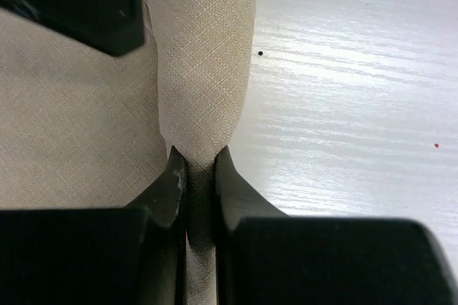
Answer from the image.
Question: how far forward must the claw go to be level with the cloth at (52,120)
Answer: 2.1 centimeters.

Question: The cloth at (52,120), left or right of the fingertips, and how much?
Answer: Left 7.9 centimeters.

